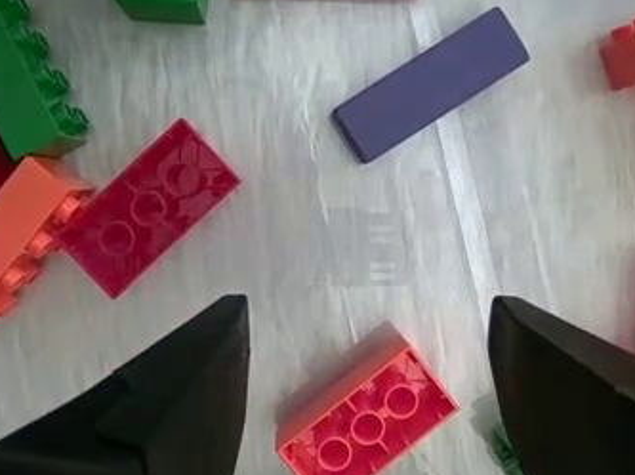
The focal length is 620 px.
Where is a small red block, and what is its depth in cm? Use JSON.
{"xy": [365, 418], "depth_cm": 23.5}
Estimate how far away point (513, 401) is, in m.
0.094
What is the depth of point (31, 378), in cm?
24.8
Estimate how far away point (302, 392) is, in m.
0.254
